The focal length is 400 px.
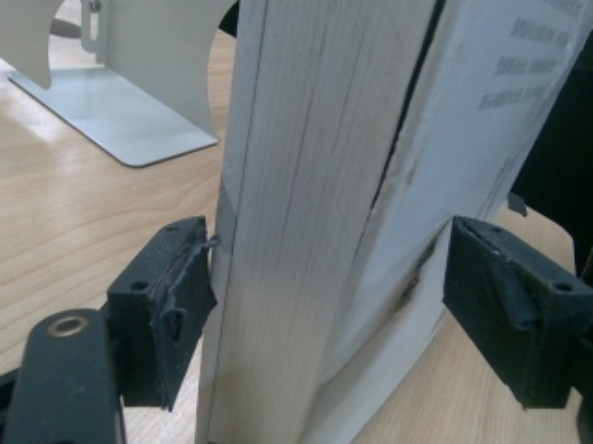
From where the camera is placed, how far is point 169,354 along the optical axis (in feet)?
0.237

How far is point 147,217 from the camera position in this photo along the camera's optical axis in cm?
22.4

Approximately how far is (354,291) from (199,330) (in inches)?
1.44

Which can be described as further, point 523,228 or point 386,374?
point 523,228

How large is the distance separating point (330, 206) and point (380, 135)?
15mm

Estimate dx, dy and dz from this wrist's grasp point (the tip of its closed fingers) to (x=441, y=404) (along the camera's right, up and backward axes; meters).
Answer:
(0.064, -0.081, -0.082)

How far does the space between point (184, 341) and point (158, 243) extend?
0.021 meters

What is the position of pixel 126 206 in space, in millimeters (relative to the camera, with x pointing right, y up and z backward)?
(-96, 9, -224)

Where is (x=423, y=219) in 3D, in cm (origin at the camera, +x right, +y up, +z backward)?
(2.6, 0.1, -8.2)

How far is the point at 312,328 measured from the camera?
0.080 metres

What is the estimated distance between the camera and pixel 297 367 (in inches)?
3.34

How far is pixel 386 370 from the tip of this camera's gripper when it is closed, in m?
0.068

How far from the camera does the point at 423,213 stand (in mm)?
80

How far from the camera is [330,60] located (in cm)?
6.2

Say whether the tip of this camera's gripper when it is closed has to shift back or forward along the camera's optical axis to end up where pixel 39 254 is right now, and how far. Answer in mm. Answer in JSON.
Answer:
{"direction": "forward", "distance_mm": 65}

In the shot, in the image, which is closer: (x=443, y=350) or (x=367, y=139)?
(x=367, y=139)

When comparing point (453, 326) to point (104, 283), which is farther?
point (453, 326)

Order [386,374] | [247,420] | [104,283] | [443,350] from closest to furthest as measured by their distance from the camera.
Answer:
[247,420] → [386,374] → [104,283] → [443,350]

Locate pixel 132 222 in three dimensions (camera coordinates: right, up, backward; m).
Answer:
(-0.089, 0.000, -0.216)

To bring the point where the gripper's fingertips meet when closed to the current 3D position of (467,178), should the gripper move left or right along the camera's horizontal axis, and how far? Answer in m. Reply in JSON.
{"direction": "right", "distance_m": 0.034}

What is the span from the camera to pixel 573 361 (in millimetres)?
68

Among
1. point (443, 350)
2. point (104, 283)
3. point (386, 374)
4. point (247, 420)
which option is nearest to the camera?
point (247, 420)

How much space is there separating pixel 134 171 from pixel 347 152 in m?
0.217

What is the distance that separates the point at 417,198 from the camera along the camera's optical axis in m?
0.073

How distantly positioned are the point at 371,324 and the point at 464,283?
0.076ft

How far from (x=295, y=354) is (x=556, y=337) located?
48 mm

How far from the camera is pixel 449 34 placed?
0.053 m
